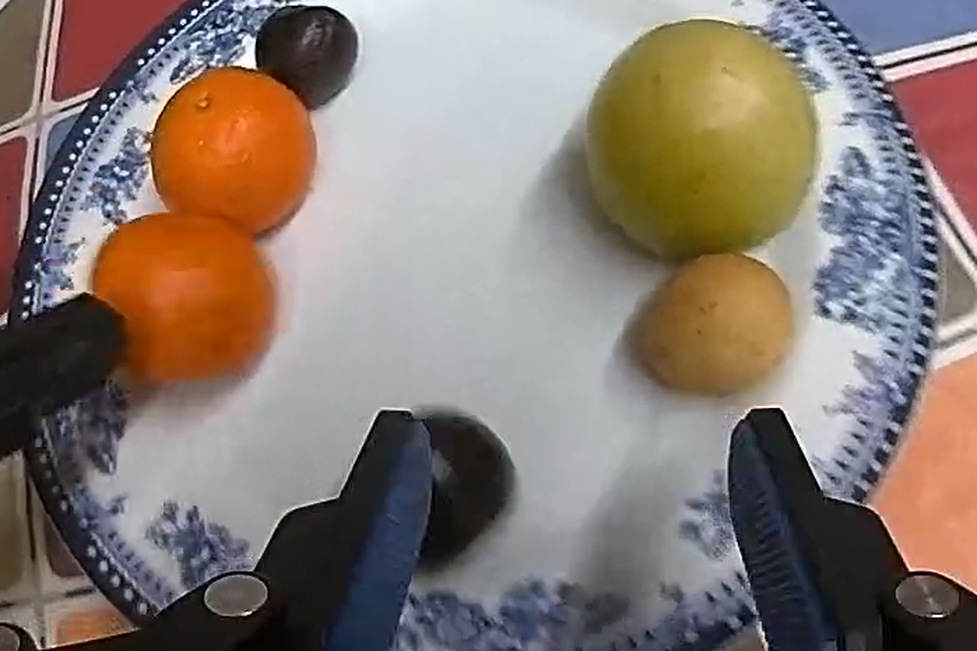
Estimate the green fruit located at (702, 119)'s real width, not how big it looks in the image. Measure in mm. Roughly 47mm.
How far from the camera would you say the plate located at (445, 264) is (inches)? It's about 7.6in away.
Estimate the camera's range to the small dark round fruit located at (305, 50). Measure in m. I'd say 0.207m.
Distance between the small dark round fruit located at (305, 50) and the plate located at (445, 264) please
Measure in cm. About 6.7cm, straight-line.
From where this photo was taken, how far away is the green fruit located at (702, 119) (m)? About 0.162m.
